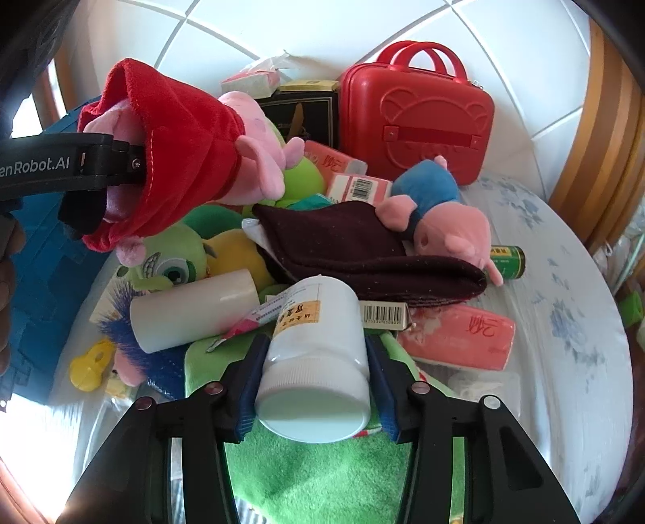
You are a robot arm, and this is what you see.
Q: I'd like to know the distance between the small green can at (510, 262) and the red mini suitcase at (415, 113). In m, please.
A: 0.271 metres
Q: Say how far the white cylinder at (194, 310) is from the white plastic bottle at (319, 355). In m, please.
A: 0.116 metres
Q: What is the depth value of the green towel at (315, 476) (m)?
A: 0.086 metres
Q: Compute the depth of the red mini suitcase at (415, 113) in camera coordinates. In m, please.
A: 0.317 metres
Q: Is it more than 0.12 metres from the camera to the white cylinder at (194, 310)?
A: yes
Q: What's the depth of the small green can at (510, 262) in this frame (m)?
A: 0.268 metres
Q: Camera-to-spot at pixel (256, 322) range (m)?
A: 0.159 metres
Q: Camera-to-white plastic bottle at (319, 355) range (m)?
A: 0.088 metres
